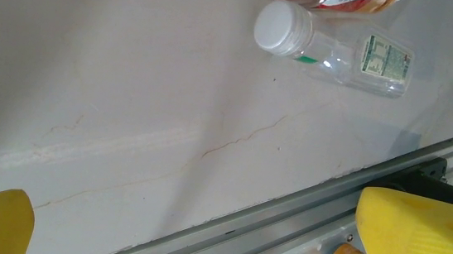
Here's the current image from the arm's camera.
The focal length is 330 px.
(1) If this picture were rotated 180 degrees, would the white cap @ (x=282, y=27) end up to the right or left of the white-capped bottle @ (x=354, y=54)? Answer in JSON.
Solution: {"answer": "right"}
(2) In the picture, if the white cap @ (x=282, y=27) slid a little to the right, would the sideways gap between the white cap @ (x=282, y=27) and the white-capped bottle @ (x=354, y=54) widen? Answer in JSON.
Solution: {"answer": "no"}
